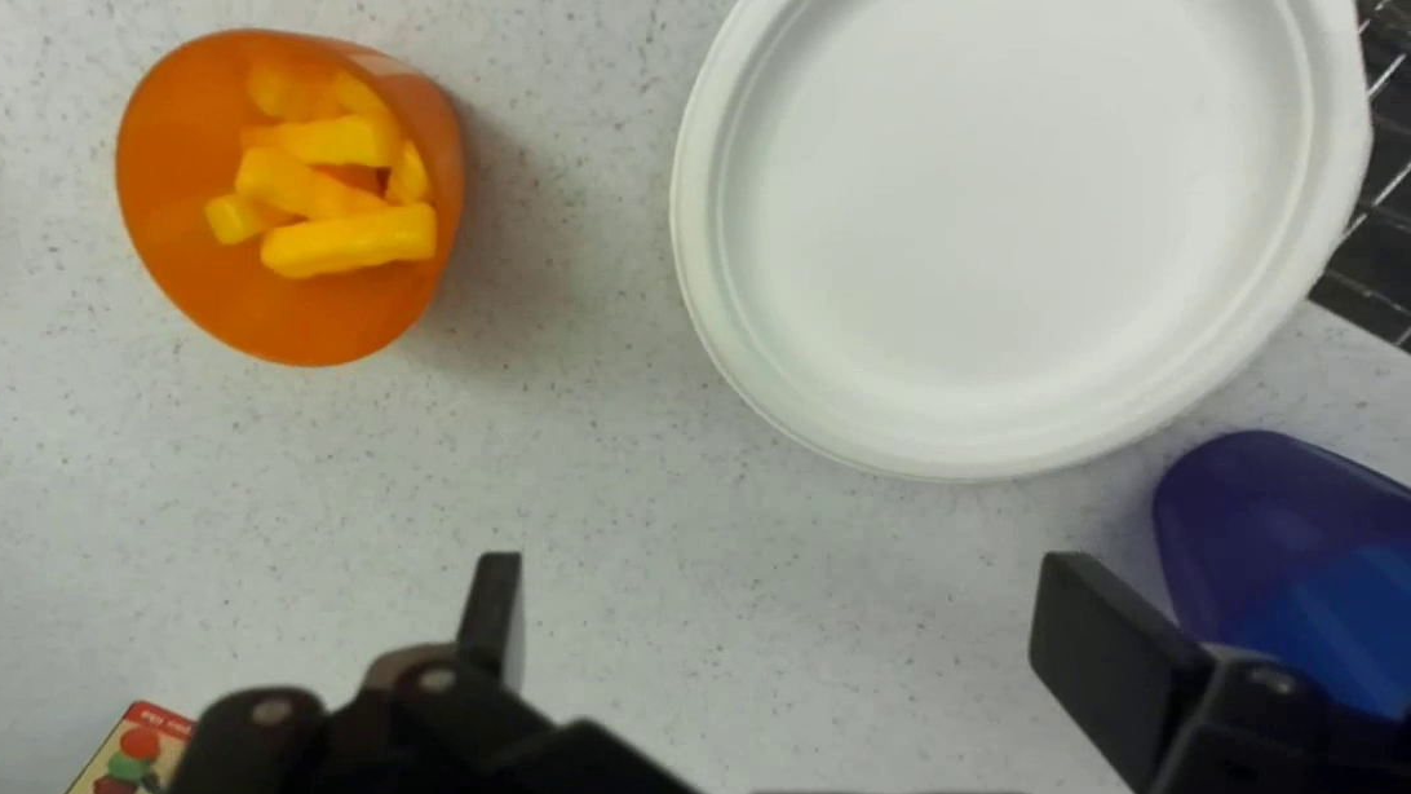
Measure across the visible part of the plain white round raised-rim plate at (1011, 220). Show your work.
True span ≈ 18.5 cm
Edge pixels: (672, 241), (1341, 241)
Apparent span = 1341 - 672 = 669 px
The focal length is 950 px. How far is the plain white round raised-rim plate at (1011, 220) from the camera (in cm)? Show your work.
Depth = focal length × true span / apparent span = 950 × 18.5 / 669 = 26.3 cm
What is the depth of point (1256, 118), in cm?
25.4
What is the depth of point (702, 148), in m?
0.276
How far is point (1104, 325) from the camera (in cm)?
28.9
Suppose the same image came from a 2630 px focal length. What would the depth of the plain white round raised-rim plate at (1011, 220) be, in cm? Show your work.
Depth = focal length × true span / apparent span = 2630 × 18.5 / 669 = 72.7 cm
